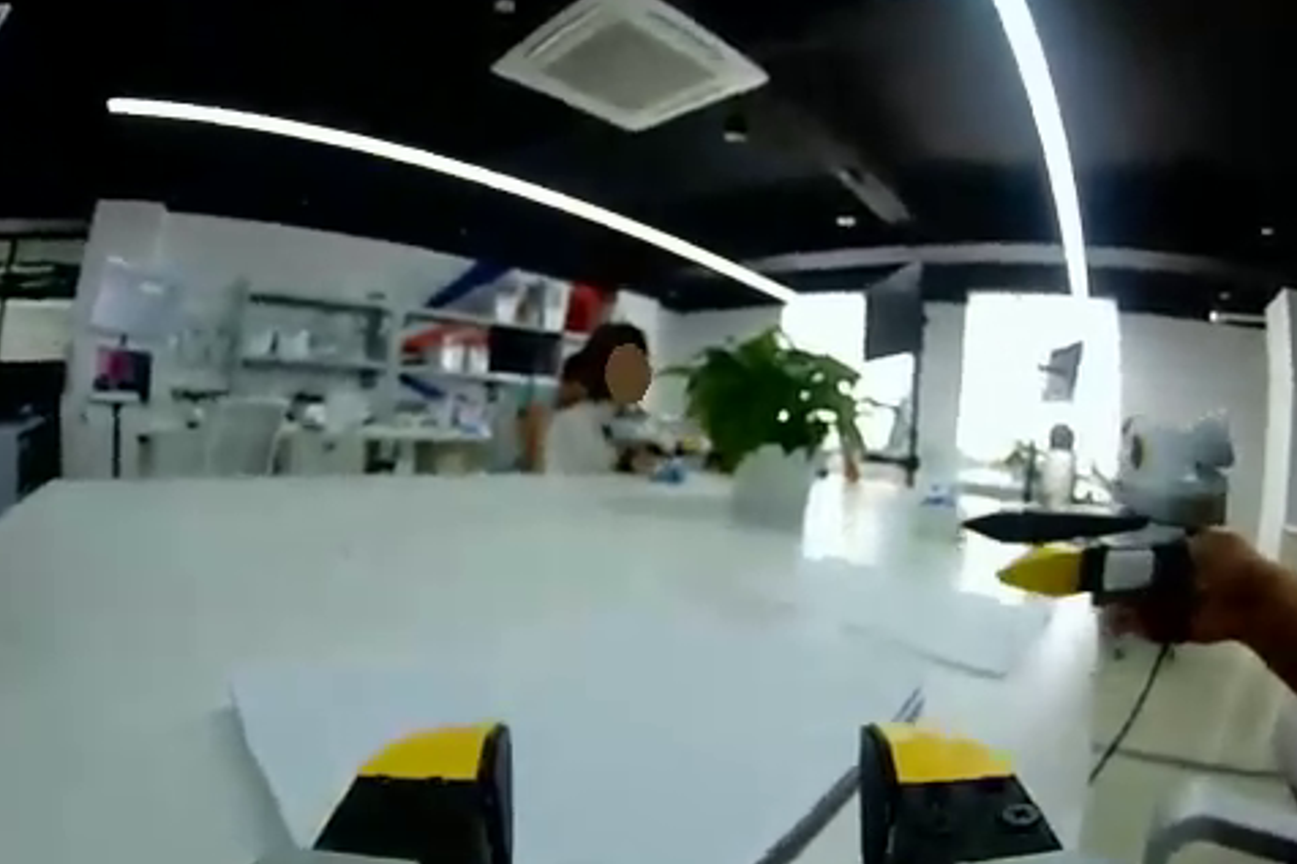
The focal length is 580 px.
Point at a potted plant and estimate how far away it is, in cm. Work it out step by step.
Pixel: (769, 402)
Edges: (715, 456), (854, 392)
Size in the image = √((854 - 715)² + (456 - 392)²) = 153 px
Real size ≈ 26.0 cm
Distance from the camera = focal length · real size / size in the image = 580 · 26.0 / 153 = 98.6 cm
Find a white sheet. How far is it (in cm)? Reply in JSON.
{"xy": [685, 734], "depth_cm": 23.8}
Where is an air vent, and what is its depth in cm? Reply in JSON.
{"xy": [625, 55], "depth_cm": 198.0}
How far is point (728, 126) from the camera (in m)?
2.788
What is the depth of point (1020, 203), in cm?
342.8
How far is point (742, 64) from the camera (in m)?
1.990
